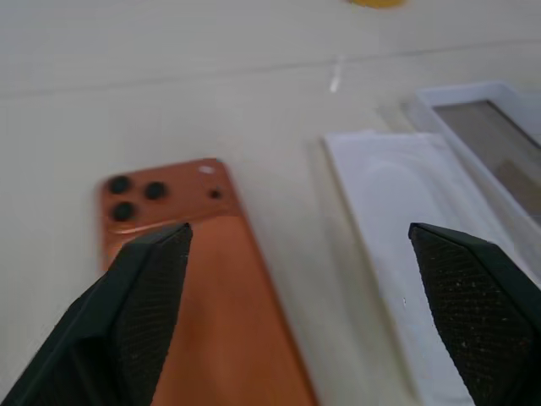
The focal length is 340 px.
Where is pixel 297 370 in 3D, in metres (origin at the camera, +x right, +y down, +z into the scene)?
(0.011, 0.065, 0.130)

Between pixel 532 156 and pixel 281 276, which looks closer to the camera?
pixel 281 276

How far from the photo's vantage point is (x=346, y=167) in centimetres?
22.1

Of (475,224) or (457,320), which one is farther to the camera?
(475,224)

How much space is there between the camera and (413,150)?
0.24 m

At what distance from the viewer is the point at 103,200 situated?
0.562 ft

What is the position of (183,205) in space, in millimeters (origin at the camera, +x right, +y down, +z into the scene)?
(-46, 0, 176)

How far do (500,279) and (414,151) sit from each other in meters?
0.19

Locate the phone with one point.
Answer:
(212, 296)

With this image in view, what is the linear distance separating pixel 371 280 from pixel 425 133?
139 millimetres

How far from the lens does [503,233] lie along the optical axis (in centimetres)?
20.2

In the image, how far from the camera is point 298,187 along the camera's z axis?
21.0cm

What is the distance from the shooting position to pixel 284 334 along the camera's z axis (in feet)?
0.45

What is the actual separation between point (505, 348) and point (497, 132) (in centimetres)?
26.6

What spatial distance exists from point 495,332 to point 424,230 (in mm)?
35

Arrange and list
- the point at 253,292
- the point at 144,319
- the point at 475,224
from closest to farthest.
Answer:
1. the point at 144,319
2. the point at 253,292
3. the point at 475,224

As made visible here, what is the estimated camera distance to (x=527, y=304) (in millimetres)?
60

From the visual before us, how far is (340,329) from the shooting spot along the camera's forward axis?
0.16 meters
